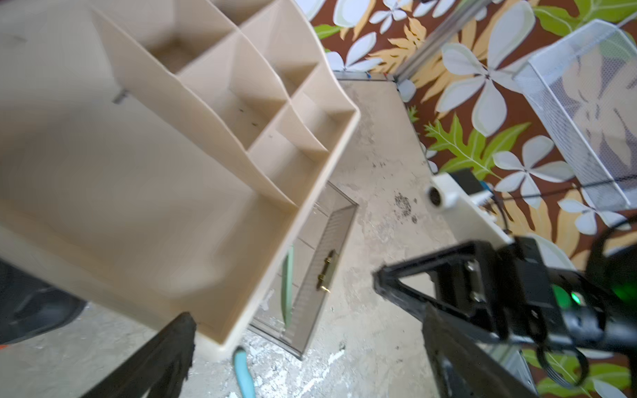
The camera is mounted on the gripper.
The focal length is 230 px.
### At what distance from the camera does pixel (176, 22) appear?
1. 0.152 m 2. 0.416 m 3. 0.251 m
1

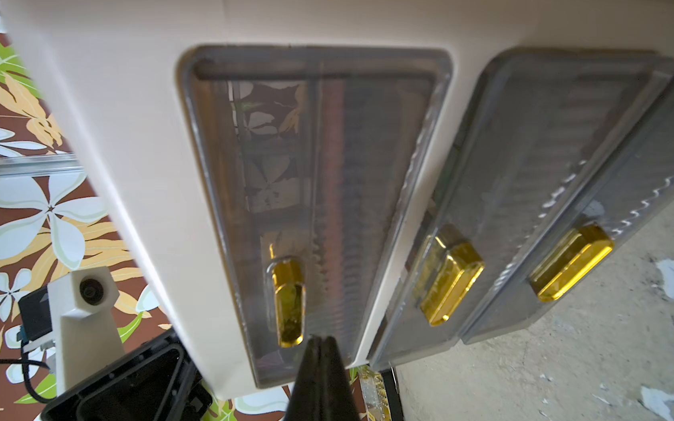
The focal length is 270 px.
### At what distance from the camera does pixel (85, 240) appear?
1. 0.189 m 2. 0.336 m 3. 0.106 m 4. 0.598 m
4

